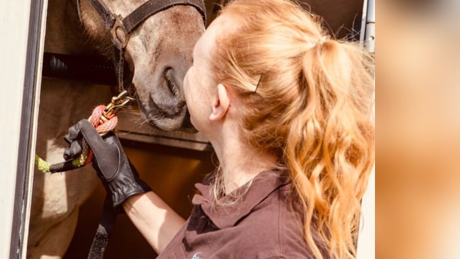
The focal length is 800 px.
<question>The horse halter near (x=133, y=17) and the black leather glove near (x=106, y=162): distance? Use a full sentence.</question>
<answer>The distance separating the horse halter near (x=133, y=17) and the black leather glove near (x=106, y=162) is roughly 30.8 centimetres.</answer>
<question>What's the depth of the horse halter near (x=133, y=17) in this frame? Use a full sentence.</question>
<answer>Looking through the camera, the horse halter near (x=133, y=17) is about 154.4 centimetres away.</answer>
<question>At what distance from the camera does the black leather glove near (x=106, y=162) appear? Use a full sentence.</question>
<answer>The black leather glove near (x=106, y=162) appears at a camera distance of 139.8 centimetres.</answer>
